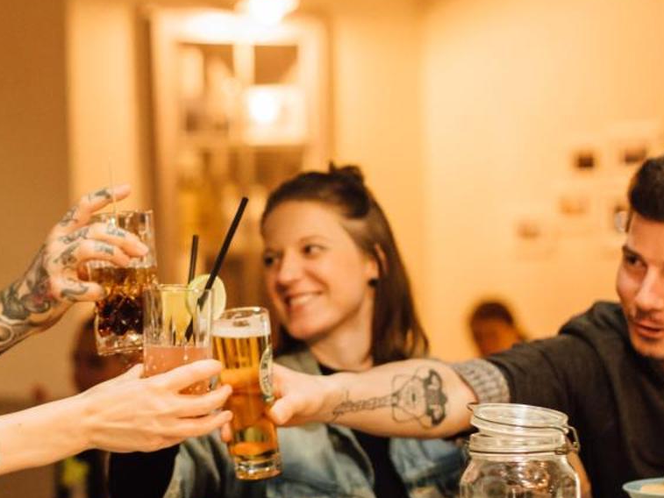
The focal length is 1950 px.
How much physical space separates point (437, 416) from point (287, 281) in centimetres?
54

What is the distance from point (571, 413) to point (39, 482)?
3860mm

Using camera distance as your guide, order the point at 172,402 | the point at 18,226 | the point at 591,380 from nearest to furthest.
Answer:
the point at 172,402 → the point at 591,380 → the point at 18,226

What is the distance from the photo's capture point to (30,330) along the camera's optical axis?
307 centimetres

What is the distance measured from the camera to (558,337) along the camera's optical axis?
3.61 metres

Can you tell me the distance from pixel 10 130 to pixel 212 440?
5.08 meters

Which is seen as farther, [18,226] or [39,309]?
[18,226]

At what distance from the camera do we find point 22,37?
8.20 metres

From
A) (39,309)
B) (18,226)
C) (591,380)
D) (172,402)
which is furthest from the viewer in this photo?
(18,226)

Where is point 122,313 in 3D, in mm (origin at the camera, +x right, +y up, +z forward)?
(-293, -90, 2715)

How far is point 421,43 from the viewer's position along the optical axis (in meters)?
9.58

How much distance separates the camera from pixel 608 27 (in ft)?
28.5

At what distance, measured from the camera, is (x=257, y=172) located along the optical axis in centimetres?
873

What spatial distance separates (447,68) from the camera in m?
9.46

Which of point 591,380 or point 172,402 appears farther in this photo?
point 591,380

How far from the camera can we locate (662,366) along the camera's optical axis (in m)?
3.60

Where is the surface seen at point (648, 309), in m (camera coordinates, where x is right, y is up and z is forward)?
(0.55, -0.11, 3.51)

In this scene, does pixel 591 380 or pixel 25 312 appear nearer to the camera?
pixel 25 312

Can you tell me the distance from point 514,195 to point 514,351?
5.61 meters

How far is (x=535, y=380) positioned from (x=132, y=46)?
522 centimetres

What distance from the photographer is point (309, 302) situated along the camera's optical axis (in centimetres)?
369

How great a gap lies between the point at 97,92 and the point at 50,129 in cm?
27

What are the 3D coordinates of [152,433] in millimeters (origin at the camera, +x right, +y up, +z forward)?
(-233, -240, 2517)
